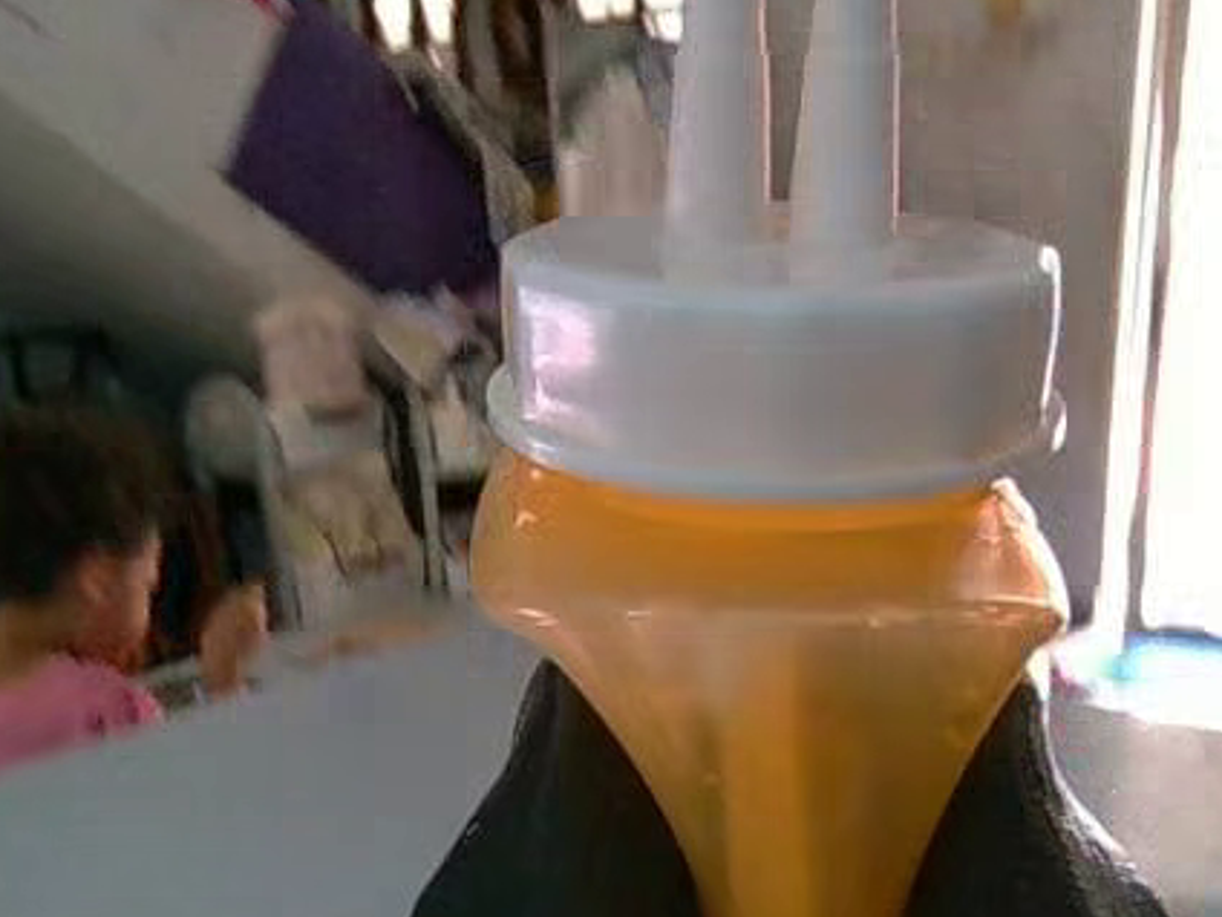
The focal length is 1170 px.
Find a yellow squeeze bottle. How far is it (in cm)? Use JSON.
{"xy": [750, 520], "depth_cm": 6.3}
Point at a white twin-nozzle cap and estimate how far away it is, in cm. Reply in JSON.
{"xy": [724, 347], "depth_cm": 5.9}
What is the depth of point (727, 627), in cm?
6.0
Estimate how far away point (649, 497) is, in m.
0.07
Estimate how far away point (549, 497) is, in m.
0.07
